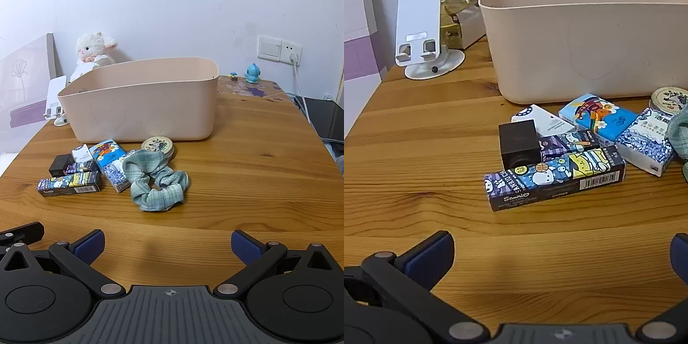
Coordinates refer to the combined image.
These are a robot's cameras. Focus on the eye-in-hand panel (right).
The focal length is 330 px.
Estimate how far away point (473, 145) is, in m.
0.319
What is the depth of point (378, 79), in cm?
65.5
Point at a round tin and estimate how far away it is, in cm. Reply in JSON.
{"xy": [673, 99], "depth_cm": 32.7}
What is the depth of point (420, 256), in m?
0.108
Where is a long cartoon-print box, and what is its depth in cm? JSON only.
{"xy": [556, 179], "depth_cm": 25.0}
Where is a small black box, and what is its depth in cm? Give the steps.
Location: (519, 144)
Endpoints: (500, 148), (538, 141)
Apparent span = sqrt((538 - 500)^2 + (148 - 141)^2) = 39 px
Physical span ≈ 3.2 cm
Distance from the camera = focal length * physical span / apparent span = 330 * 3.2 / 39 = 27.1 cm
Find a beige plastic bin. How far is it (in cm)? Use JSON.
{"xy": [609, 45], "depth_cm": 30.1}
